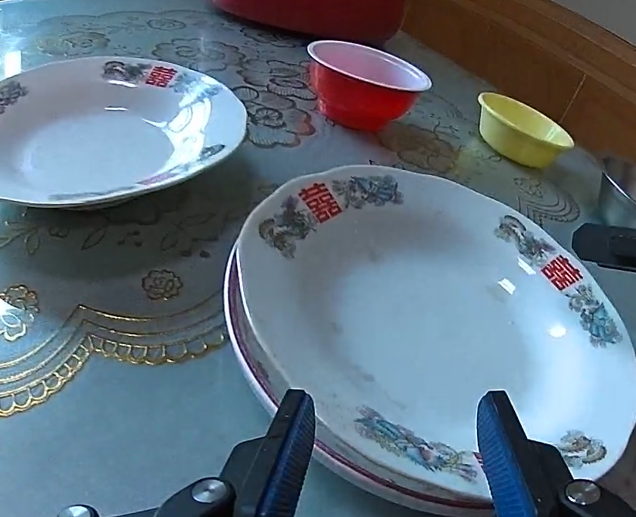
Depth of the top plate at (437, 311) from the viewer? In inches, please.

9.3 inches

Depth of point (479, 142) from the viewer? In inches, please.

18.8 inches

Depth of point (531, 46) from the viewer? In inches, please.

49.5 inches

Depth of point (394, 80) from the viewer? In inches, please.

17.3 inches

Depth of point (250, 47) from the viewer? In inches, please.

21.0 inches

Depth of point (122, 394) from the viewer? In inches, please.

6.9 inches

